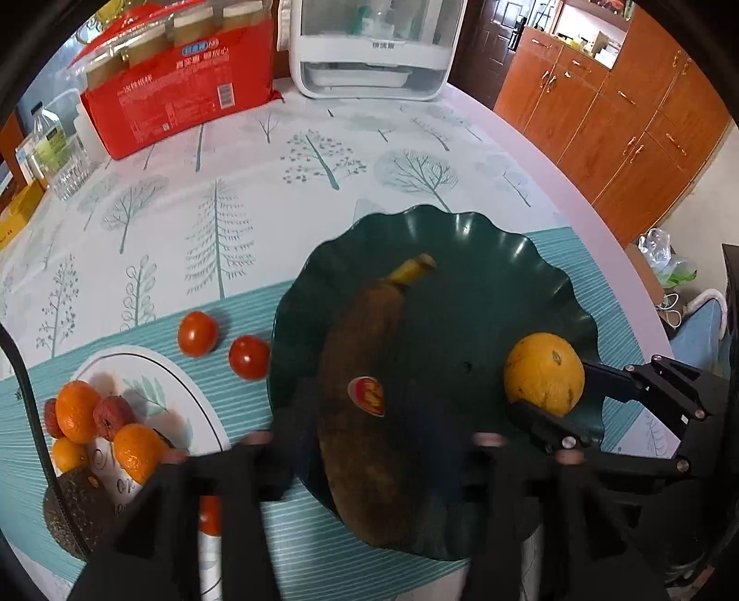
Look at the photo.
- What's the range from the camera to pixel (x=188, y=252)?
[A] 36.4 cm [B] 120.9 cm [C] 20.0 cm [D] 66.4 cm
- [C]
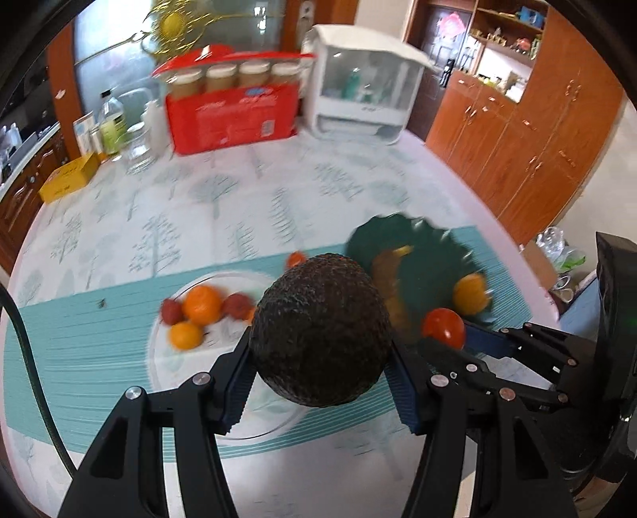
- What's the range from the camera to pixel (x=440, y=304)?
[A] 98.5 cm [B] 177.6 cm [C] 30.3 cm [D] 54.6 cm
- [C]
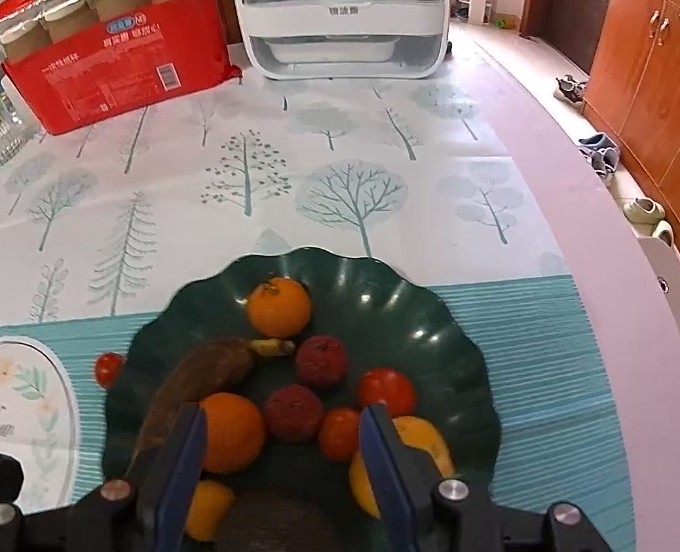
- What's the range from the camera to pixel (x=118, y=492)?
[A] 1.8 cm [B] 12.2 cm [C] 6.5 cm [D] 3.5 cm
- [C]
